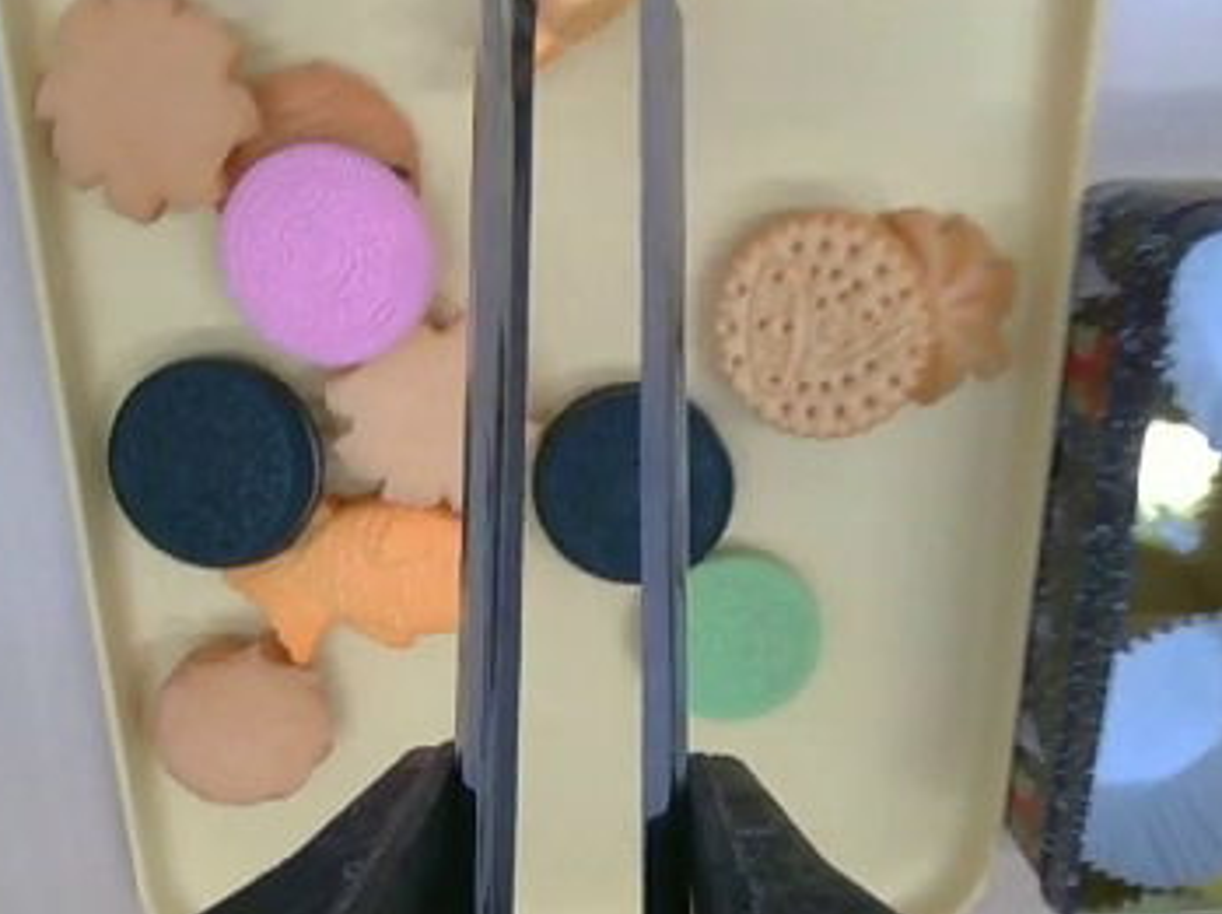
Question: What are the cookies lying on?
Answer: a cream-coloured tray

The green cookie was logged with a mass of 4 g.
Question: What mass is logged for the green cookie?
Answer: 4 g

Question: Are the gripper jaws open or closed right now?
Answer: The jaws are open, with a gap between them.

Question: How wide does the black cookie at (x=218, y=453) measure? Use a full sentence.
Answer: The estimated width of the black cookie at (x=218, y=453) is 4.7 cm.

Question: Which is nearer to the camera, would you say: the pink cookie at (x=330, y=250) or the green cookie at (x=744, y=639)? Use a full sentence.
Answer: Of the pink cookie at (x=330, y=250) and the green cookie at (x=744, y=639), the camera is closer to the pink cookie.

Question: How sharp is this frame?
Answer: It's a bit soft and low-res, but the main objects are still easy to make out.

